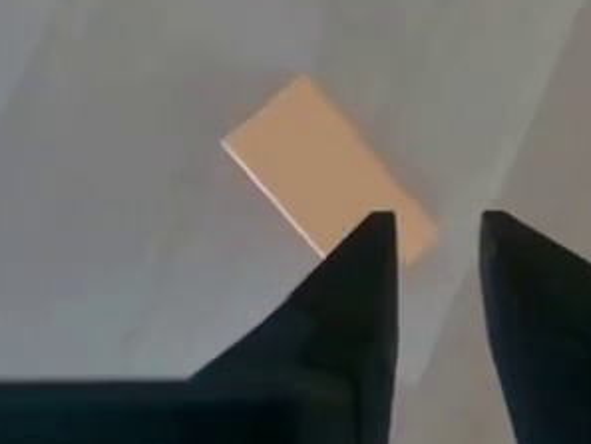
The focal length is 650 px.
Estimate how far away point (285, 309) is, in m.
0.072
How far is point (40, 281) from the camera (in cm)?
17.4
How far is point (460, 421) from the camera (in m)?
0.204
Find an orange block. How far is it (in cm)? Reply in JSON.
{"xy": [329, 170], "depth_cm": 18.0}
